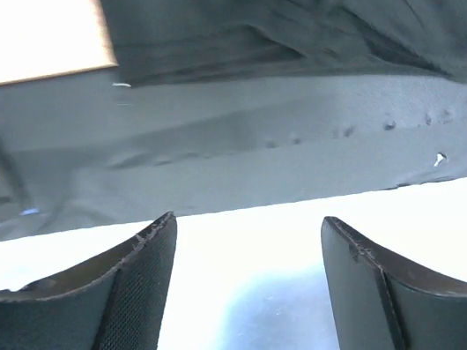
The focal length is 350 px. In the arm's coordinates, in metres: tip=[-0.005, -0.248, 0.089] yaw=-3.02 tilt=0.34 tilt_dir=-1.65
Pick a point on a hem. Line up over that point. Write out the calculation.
Hem: pixel (302, 14)
Spot straight below the gripper: (242, 145)
Gap right in the image ≈ 0.032 m
Gap up in the image ≈ 0.075 m
Image right, in the arm's axes = (cos(yaw), sin(yaw)) = (cos(-3.02), sin(-3.02)) = (-0.993, -0.121)
Image up, in the arm's axes = (-sin(yaw), cos(yaw)) = (0.121, -0.993)
Move = gap right × image right + gap up × image up = 0.032 × (-0.993, -0.121) + 0.075 × (0.121, -0.993) = (-0.023, -0.078) m
Target = tip + move = (-0.005, -0.248) + (-0.023, -0.078) = (-0.028, -0.326) m
Distance to move = √((-0.023)² + (-0.078)²) = 0.081 m
Lined up before moving (within 0.02 m)? 0.081 ≥ 0.02, so no
